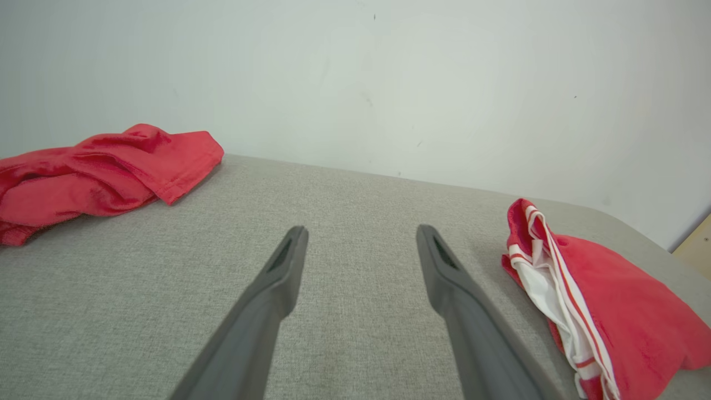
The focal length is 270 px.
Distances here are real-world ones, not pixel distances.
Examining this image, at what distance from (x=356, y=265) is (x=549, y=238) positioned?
6.72 inches

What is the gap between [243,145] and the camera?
0.673 metres

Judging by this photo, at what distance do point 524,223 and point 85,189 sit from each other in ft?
1.269

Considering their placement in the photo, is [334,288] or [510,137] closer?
[334,288]

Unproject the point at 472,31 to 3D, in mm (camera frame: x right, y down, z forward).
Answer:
(263, -351, 597)

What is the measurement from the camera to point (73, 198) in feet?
0.692

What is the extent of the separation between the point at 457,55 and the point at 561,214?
1.326ft

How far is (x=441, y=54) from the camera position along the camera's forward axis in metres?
0.615

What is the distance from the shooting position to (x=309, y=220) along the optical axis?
28.9cm

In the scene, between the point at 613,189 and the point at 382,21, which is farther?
the point at 613,189

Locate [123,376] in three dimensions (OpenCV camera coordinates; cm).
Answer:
(-12.9, 10.5, 14.5)

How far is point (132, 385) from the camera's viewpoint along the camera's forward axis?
0.469 feet

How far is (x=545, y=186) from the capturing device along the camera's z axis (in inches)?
34.29

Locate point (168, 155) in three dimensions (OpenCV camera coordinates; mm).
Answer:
(-203, -38, 297)

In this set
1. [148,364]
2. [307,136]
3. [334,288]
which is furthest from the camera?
[307,136]

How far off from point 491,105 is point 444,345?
0.662m

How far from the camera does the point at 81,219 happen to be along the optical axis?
9.20 inches

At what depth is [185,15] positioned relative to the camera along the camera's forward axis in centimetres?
52.3

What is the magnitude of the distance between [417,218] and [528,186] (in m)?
0.714

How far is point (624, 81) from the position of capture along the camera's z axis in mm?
707

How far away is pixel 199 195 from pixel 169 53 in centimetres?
44.4

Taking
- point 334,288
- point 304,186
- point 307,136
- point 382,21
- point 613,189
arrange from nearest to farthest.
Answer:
1. point 334,288
2. point 304,186
3. point 382,21
4. point 307,136
5. point 613,189

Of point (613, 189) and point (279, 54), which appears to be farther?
point (613, 189)
